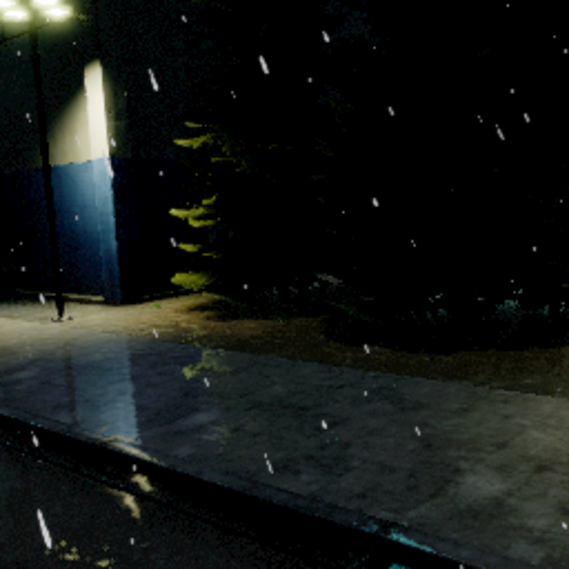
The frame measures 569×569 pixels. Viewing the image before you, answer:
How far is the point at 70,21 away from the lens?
25997 mm

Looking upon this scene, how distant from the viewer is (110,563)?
7524mm

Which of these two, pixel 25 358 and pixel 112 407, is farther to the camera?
pixel 25 358

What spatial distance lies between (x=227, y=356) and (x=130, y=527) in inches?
294

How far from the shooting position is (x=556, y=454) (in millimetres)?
8850

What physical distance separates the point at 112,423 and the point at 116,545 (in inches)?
146

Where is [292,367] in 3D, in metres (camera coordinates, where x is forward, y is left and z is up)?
(14.25, -0.19, -1.68)

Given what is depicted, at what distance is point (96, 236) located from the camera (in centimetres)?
2669

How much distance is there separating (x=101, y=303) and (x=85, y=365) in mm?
10780

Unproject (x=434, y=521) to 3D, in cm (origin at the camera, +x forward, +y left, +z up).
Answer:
(733, -157, -246)

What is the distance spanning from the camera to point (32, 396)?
13400mm

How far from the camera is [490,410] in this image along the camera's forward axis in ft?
35.3

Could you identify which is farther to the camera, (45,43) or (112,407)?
(45,43)

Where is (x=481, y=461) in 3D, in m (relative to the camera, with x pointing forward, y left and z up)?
(8.82, -2.48, -2.22)

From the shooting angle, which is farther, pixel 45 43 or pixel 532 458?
pixel 45 43

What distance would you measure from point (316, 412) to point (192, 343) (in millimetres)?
7404

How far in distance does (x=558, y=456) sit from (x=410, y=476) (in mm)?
1944

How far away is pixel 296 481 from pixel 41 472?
156 inches

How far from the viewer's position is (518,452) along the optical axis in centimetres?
902

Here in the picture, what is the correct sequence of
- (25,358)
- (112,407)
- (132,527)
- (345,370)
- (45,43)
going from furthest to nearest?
1. (45,43)
2. (25,358)
3. (345,370)
4. (112,407)
5. (132,527)

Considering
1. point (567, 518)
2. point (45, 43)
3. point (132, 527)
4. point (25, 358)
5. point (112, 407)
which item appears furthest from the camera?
point (45, 43)

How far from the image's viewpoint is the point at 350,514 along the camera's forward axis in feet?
24.9

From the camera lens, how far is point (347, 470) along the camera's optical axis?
29.0 ft
